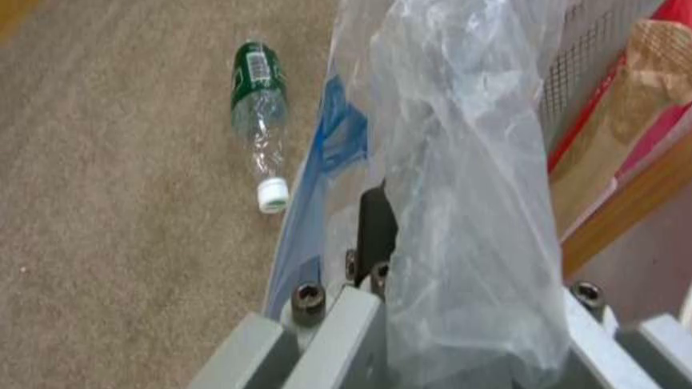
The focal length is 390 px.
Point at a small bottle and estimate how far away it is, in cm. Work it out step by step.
Location: (260, 106)
Edges: (233, 127), (285, 127)
Apparent size = 285 − 233 = 52 px
Real size ≈ 5.3 cm
Depth = focal length × real size / apparent size = 390 × 5.3 / 52 = 39.8 cm
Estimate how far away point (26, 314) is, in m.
0.366
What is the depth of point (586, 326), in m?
0.081
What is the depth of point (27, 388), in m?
0.339
